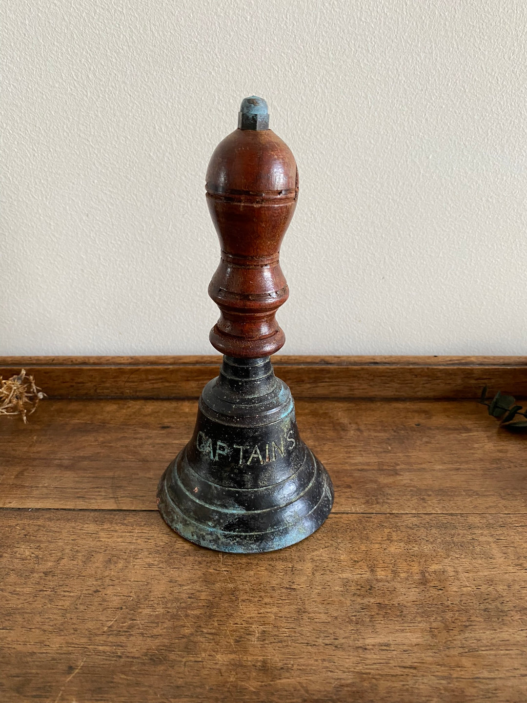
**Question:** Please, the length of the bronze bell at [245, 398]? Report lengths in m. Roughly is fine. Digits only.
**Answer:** 0.20

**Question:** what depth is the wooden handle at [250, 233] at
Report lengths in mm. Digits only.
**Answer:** 335

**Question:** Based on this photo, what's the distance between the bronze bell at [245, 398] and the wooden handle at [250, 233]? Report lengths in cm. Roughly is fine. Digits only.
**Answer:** 8

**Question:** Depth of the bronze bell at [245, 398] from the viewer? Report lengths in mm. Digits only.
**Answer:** 373

